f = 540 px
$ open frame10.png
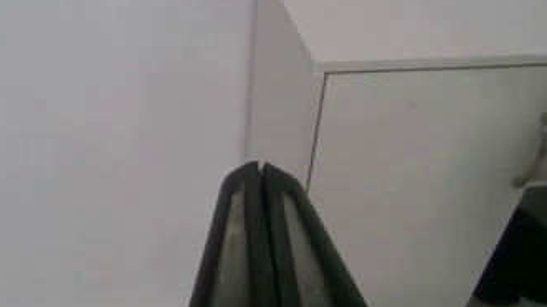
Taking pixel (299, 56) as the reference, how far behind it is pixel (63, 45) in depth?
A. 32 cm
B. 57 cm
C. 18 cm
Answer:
C. 18 cm
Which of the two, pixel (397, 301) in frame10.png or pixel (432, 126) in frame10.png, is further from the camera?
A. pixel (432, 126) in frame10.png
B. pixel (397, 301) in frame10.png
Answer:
B. pixel (397, 301) in frame10.png
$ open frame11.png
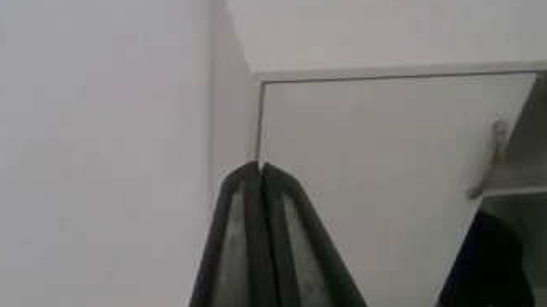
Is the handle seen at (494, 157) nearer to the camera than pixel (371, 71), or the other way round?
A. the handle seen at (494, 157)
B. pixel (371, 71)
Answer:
B. pixel (371, 71)
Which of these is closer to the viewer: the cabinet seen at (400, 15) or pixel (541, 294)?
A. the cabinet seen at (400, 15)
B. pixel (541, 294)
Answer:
A. the cabinet seen at (400, 15)
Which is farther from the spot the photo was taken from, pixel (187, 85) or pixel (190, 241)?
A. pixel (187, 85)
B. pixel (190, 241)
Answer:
B. pixel (190, 241)
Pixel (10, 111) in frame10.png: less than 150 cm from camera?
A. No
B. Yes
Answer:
B. Yes
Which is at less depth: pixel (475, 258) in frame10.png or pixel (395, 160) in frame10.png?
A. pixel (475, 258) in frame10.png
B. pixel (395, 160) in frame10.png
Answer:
B. pixel (395, 160) in frame10.png
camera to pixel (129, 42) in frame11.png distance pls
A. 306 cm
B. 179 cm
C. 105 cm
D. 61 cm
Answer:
D. 61 cm
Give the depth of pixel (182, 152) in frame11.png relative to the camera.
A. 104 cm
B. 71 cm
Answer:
B. 71 cm
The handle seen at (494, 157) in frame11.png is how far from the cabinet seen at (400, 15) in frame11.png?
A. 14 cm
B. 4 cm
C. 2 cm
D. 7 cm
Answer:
A. 14 cm
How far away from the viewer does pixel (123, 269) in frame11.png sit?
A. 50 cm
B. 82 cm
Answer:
B. 82 cm
